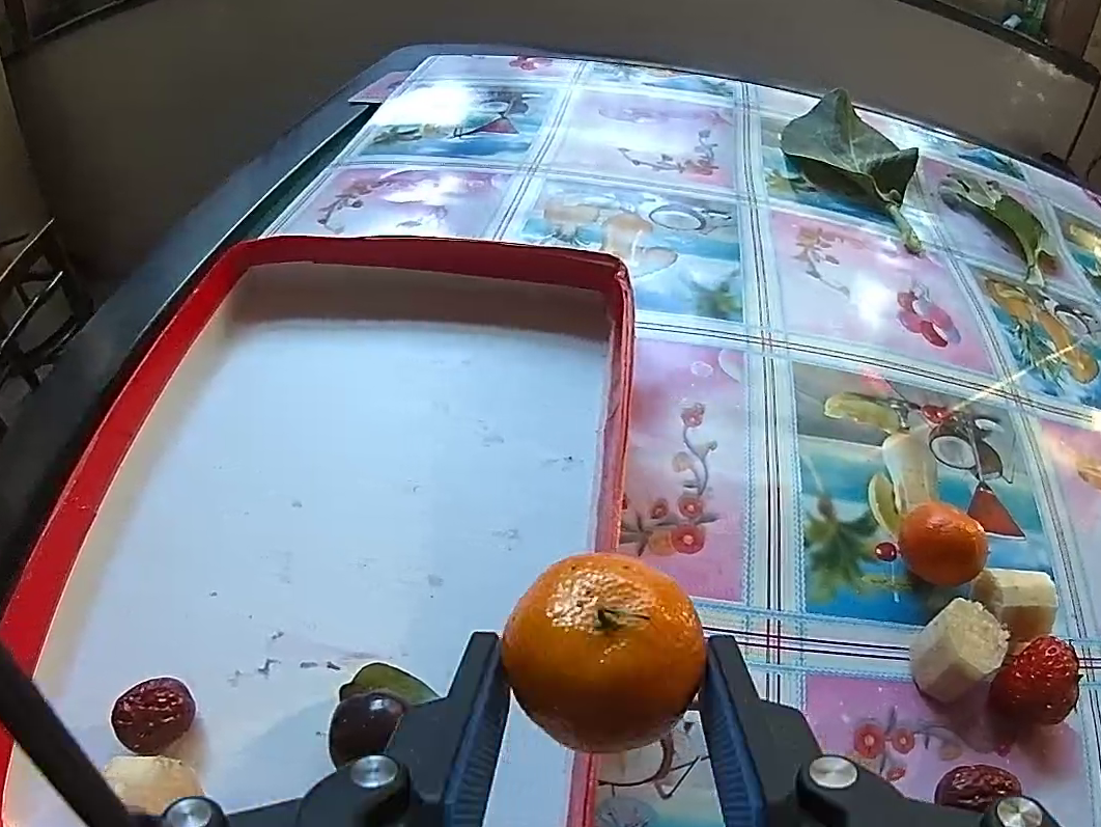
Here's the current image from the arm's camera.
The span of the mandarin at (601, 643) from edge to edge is 3.3 cm.
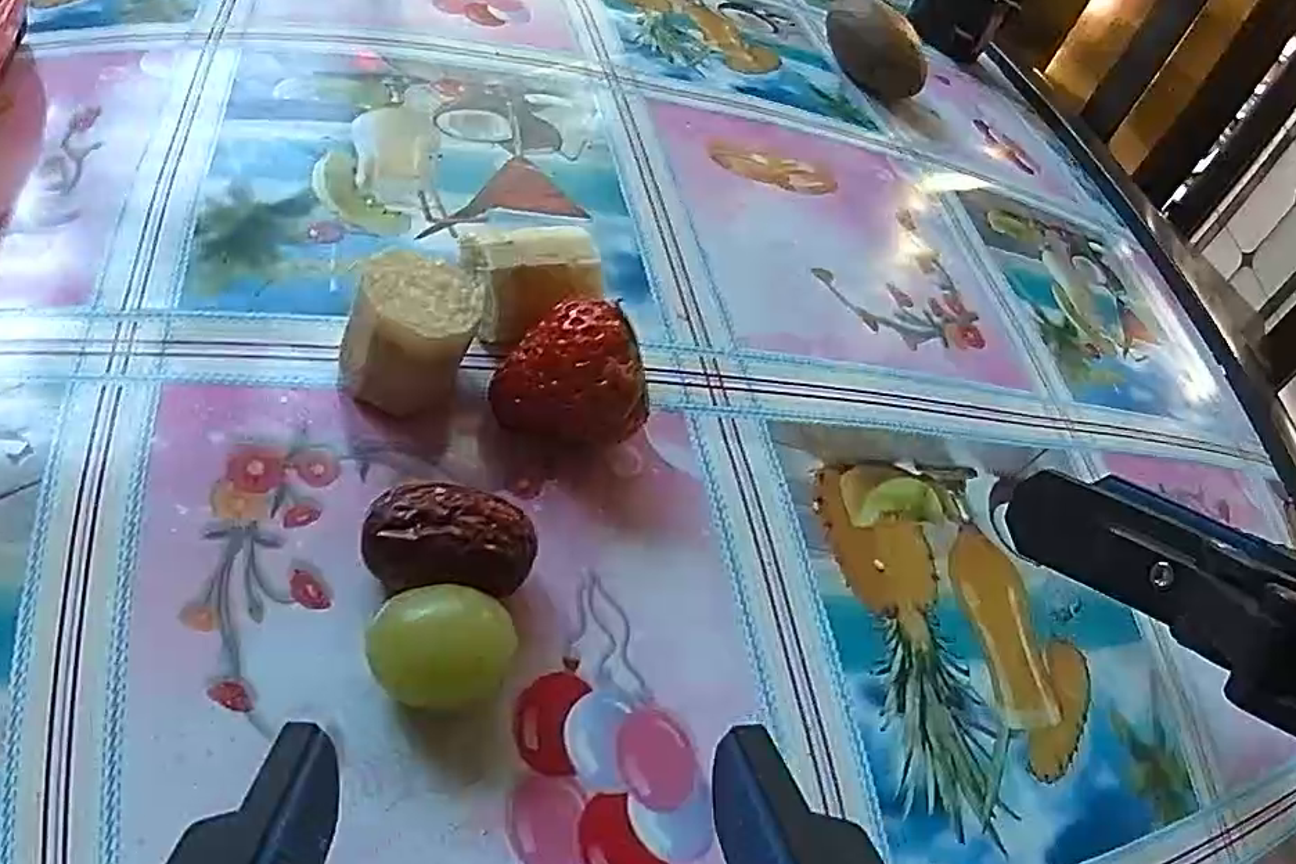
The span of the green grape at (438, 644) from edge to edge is 2.5 cm.
